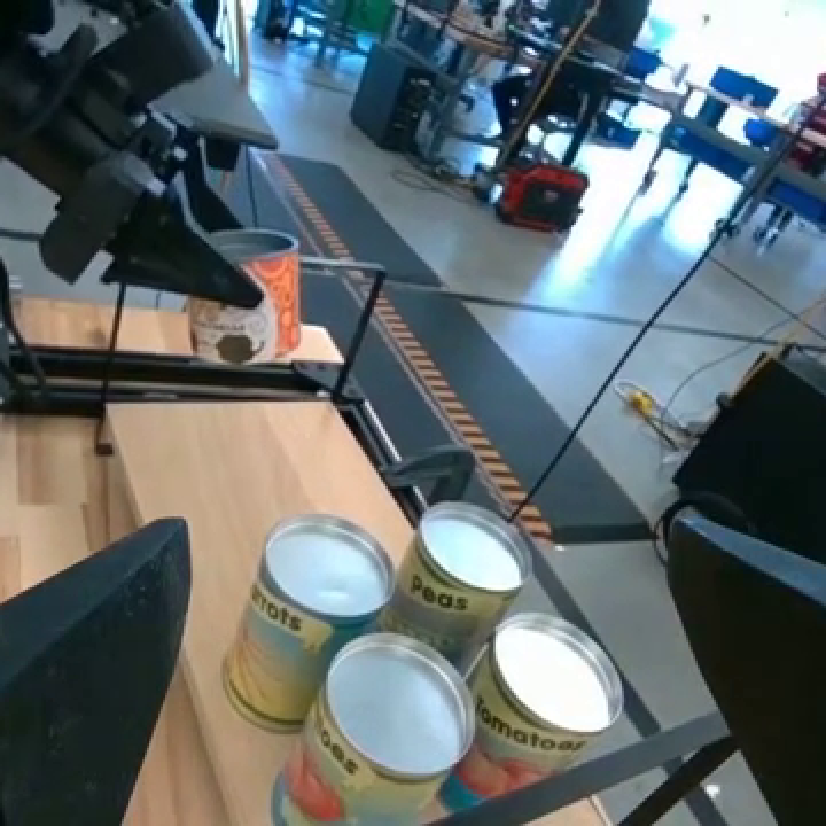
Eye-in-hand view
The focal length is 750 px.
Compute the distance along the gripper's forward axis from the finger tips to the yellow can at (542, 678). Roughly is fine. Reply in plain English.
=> Along the tool axis, the yellow can at (542, 678) sits beyond the tool tip by 20 centimetres.
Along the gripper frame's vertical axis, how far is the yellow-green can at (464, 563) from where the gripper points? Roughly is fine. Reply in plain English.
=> The up/down offset of the yellow-green can at (464, 563) from the tool axis, in the gripper's frame, is 16 centimetres down.
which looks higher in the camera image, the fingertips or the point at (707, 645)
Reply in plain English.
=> The fingertips are higher in the camera image.
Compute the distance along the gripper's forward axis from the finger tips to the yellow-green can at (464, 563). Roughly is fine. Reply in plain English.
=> Along the tool axis, the yellow-green can at (464, 563) sits beyond the tool tip by 26 centimetres.
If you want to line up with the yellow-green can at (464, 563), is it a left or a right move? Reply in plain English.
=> The lateral correction needed for the yellow-green can at (464, 563) is to the right.
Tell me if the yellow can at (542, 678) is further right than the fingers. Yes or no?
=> yes
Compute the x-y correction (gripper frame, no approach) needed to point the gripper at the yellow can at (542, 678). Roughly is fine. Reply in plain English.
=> The in-plane displacement from the gripper axis to the yellow can at (542, 678) amounts to 7 centimetres right and 19 centimetres down.
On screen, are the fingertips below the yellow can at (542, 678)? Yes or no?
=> No.
